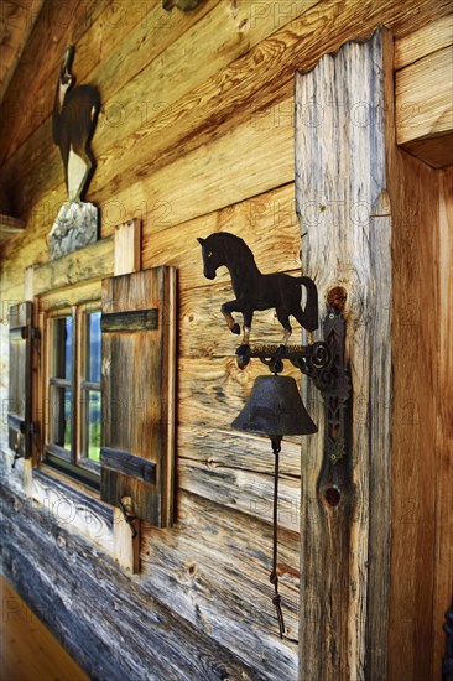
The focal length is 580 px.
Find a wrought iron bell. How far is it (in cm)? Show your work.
Location: (275, 409)
Opposite edges: (244, 406), (308, 414)
Size in pixels = sqrt((308 - 244)^2 + (414 - 406)^2) = 64 px
Real size ≈ 11.4 cm
Distance = focal length * real size / size in pixels = 580 * 11.4 / 64 = 103.3 cm
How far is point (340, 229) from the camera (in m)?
1.096
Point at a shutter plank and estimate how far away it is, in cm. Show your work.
Location: (139, 391)
Opposite edges: (139, 273), (141, 518)
Size in pixels = sqrt((141 - 139)^2 + (518 - 273)^2) = 245 px
Real size ≈ 66.6 cm
Distance = focal length * real size / size in pixels = 580 * 66.6 / 245 = 157.7 cm
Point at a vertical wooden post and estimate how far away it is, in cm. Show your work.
Location: (121, 526)
Opposite edges: (126, 568), (129, 222)
Size in pixels = sqrt((129 - 126)^2 + (568 - 222)^2) = 346 px
Real size ≈ 101.5 cm
Distance = focal length * real size / size in pixels = 580 * 101.5 / 346 = 170.1 cm
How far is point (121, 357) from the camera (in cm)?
166.8
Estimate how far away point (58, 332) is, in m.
2.422
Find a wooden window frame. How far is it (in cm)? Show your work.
Location: (78, 383)
Opposite edges: (68, 289), (68, 477)
Size in pixels = 477 - 289 = 188 px
Real size ≈ 69.4 cm
Distance = focal length * real size / size in pixels = 580 * 69.4 / 188 = 214.1 cm
